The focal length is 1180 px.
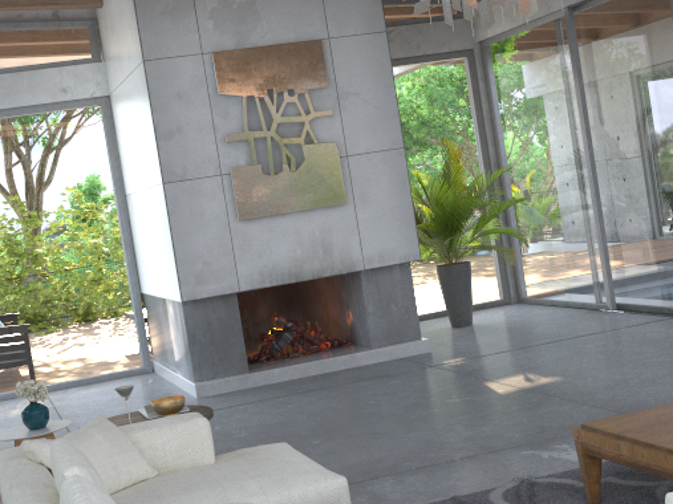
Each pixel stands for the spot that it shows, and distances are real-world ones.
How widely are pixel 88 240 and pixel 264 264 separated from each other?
8.06 ft

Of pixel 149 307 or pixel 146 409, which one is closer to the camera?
pixel 146 409

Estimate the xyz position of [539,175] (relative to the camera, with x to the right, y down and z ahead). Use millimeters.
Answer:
(1962, -741, 11538)

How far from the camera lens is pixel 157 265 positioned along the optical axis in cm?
1003

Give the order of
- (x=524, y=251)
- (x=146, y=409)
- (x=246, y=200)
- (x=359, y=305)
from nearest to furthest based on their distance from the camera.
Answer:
(x=146, y=409), (x=246, y=200), (x=359, y=305), (x=524, y=251)

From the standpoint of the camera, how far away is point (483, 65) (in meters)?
12.3

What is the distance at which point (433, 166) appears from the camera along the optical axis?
40.0 ft

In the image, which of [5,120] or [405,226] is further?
[5,120]

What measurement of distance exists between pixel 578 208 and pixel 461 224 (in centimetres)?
108

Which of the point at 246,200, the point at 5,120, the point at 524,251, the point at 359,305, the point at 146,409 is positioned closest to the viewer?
the point at 146,409

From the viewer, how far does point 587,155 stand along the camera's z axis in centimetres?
1063

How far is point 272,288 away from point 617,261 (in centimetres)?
328

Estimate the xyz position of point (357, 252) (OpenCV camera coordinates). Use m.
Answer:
(0.17, 0.00, 9.65)

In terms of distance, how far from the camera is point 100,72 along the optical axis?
1105 cm

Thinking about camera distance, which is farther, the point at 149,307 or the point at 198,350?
the point at 149,307

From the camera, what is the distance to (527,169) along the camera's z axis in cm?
1175

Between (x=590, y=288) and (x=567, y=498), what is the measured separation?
6.13 m

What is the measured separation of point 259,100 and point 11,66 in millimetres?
2902

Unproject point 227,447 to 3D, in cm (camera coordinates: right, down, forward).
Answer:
(-67, 119, 717)

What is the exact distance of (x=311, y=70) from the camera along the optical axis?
9480mm

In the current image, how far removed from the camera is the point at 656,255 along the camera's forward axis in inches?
395

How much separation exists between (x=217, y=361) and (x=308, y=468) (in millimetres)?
4501

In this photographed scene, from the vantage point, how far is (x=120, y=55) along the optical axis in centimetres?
1011
